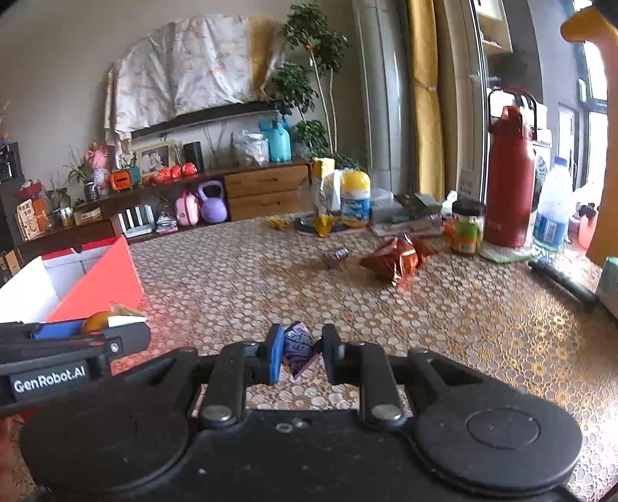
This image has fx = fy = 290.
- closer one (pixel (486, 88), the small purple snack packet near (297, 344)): The small purple snack packet near (297, 344).
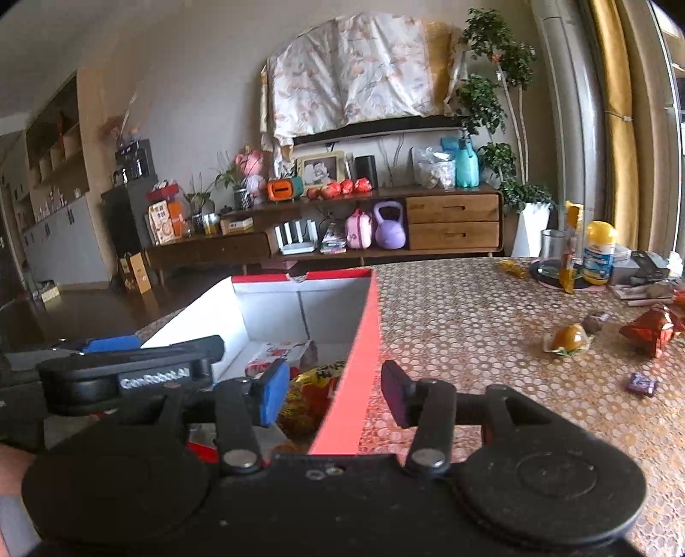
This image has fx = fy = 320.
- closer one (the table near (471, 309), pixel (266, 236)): The table near (471, 309).
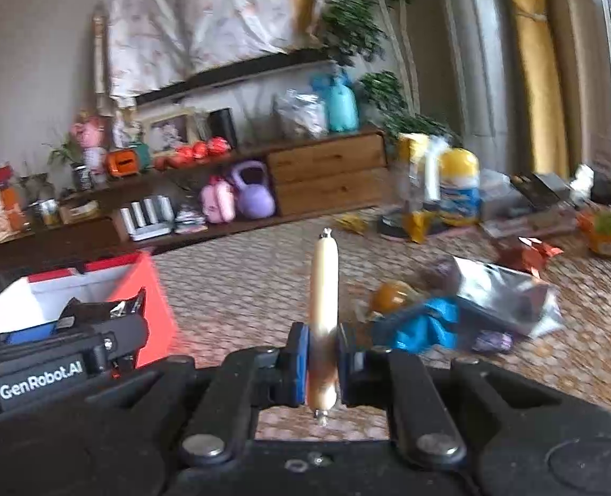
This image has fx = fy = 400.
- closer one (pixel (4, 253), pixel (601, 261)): Pixel (601, 261).
